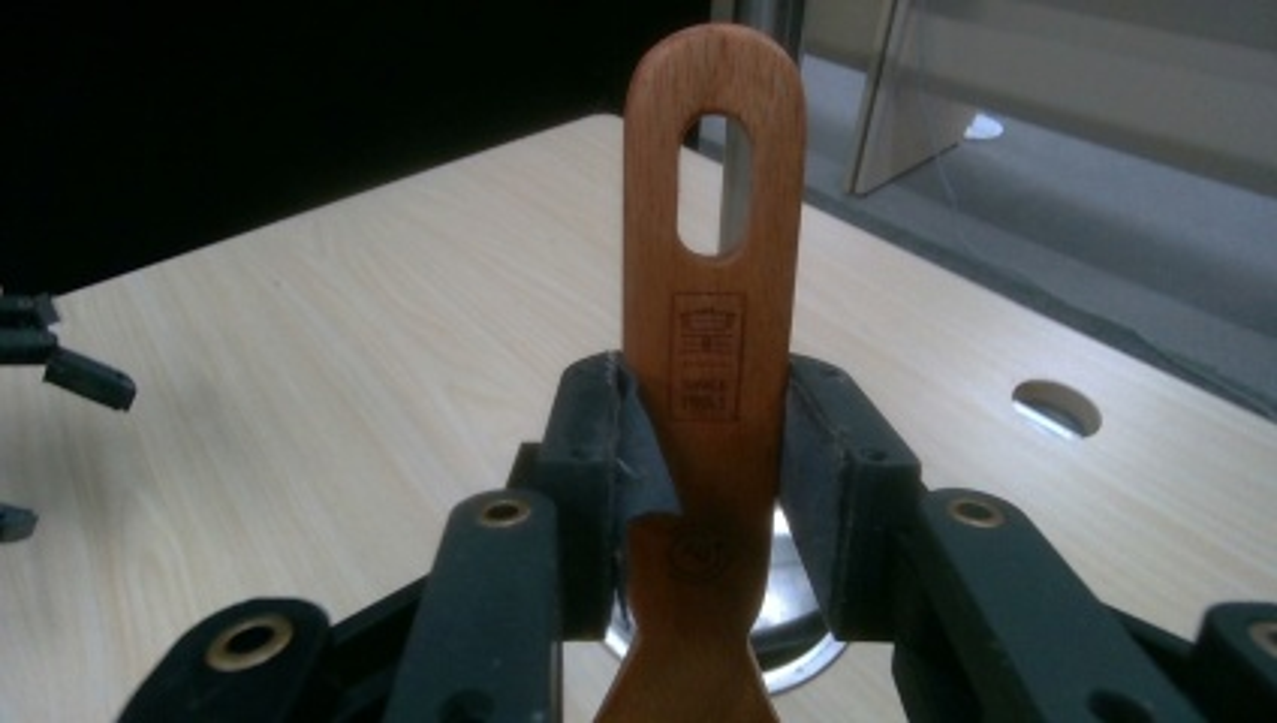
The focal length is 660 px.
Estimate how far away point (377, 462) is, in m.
0.369
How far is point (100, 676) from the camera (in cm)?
28.6
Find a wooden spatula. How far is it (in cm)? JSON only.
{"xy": [706, 311], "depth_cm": 9.2}
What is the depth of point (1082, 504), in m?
0.346
